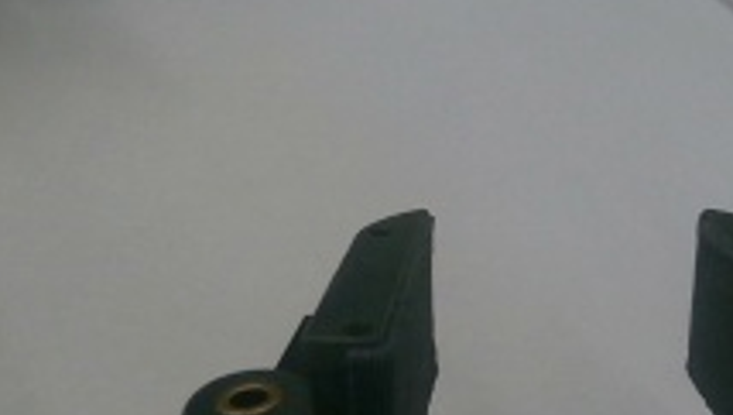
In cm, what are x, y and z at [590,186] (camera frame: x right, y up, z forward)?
(8.1, 0.7, 26.0)

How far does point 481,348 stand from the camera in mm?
213

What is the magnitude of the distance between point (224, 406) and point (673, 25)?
0.33 m

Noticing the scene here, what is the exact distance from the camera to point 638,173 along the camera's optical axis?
0.26 metres

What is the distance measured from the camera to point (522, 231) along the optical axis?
24.6cm

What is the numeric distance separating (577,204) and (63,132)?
7.64 inches

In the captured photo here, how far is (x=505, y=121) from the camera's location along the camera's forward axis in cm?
29.1

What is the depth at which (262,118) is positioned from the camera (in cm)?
30.2

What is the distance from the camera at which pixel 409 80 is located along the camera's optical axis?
1.037ft

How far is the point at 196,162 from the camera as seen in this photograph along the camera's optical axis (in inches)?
11.17

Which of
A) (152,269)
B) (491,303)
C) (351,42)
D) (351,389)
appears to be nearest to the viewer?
(351,389)

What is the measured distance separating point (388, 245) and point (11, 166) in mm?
232

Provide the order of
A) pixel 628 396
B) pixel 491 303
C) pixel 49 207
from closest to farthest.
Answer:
pixel 628 396 < pixel 491 303 < pixel 49 207

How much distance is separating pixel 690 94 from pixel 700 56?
31 millimetres

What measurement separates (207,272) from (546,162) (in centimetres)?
12.4

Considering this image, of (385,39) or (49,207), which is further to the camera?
(385,39)

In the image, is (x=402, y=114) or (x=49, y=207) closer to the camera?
(x=49, y=207)

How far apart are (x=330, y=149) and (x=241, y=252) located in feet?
0.19

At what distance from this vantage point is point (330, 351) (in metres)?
0.07

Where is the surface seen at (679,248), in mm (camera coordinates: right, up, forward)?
(104, -14, 234)

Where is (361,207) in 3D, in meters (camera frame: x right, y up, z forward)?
(-0.001, 0.000, 0.261)

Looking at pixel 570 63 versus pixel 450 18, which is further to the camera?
pixel 450 18

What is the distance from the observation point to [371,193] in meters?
0.27
